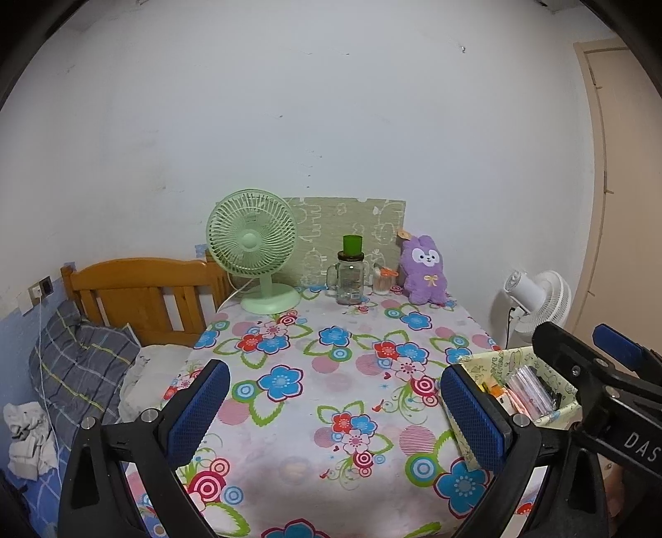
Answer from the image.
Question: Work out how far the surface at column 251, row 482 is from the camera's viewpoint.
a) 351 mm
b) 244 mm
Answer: b) 244 mm

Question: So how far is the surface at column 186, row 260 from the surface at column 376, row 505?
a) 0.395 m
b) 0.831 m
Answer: b) 0.831 m

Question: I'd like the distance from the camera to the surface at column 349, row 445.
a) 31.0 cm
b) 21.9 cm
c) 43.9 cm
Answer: a) 31.0 cm

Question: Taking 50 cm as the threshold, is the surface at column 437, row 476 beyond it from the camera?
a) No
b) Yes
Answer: a) No

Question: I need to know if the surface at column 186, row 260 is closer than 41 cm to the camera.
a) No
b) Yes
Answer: a) No

